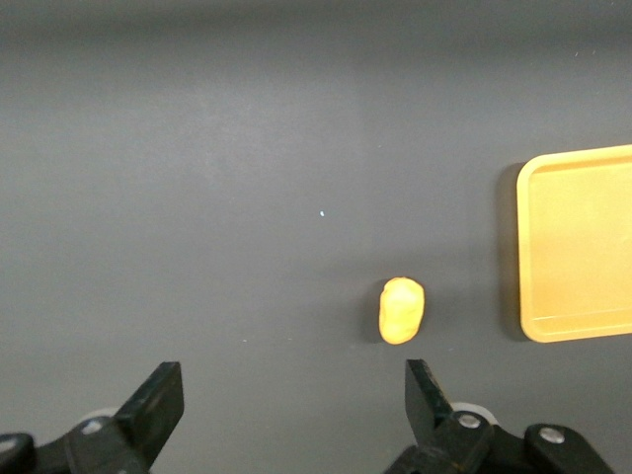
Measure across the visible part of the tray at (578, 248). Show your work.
Real size ≈ 26.0 cm
Opposite edges: (574, 151), (574, 339)
Size in pixels = 339 − 151 = 188 px
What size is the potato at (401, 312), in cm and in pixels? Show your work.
Real size ≈ 9.2 cm
Opposite edges: (400, 344), (403, 277)
Size in pixels = √((403 − 400)² + (344 − 277)²) = 67 px
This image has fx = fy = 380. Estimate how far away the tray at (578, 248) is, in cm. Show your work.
Depth = focal length × real size / size in pixels = 380 × 26.0 / 188 = 52.6 cm
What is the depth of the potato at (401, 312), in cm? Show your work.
Depth = focal length × real size / size in pixels = 380 × 9.2 / 67 = 52.2 cm
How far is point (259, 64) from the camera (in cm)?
50.9
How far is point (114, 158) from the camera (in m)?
0.524
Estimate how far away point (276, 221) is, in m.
0.539
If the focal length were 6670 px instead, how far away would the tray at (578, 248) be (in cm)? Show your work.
Depth = focal length × real size / size in pixels = 6670 × 26.0 / 188 = 922.4 cm
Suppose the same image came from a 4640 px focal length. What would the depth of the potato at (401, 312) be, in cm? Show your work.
Depth = focal length × real size / size in pixels = 4640 × 9.2 / 67 = 637.1 cm
